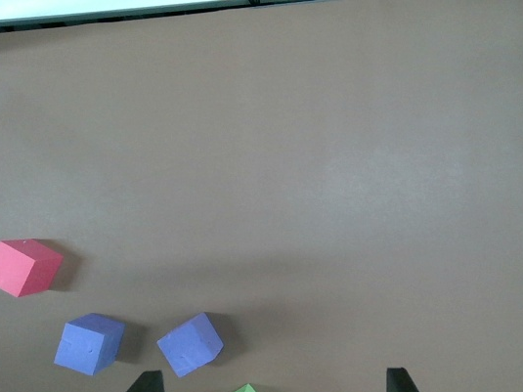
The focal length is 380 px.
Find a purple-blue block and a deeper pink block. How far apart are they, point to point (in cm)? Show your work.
Purple-blue block: pixel (91, 337), depth ≈ 52.1 cm
Deeper pink block: pixel (21, 268), depth ≈ 52.1 cm
Offset across the image ≈ 13.7 cm
Depth offset = 52.1 − 52.1 = 0.0 cm
Total distance = √(offset across the image² + depth offset²) = √(13.7² + 0.0²) = 13.7 cm
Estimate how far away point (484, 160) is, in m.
0.54
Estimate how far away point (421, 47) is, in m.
0.54
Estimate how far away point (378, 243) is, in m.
0.55
